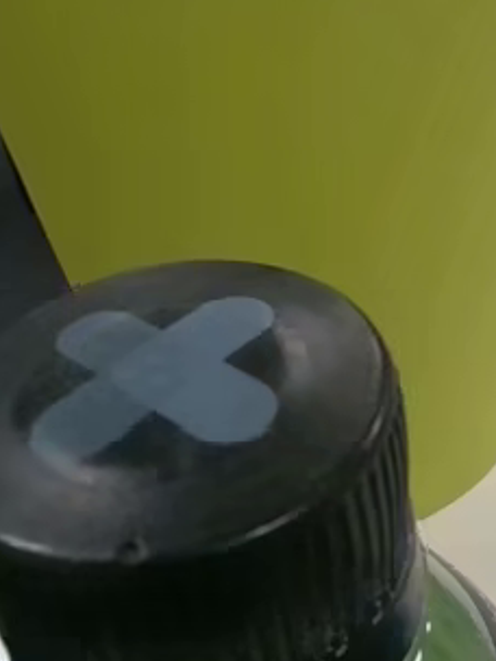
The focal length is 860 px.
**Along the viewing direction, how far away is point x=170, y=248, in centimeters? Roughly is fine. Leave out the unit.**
23

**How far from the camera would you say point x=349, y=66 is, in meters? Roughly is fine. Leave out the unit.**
0.19

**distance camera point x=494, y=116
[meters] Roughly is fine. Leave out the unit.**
0.21

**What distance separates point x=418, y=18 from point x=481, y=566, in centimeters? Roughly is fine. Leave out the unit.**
18

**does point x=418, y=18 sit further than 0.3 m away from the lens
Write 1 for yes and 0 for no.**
0

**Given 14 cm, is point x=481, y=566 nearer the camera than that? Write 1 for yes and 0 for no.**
0

